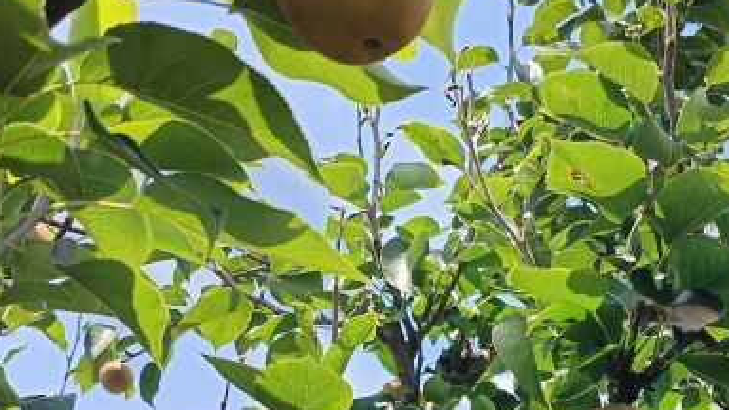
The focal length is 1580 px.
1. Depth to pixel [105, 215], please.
78.6 cm
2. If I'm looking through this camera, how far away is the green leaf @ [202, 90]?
70.9 cm
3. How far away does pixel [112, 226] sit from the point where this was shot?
78.9 cm
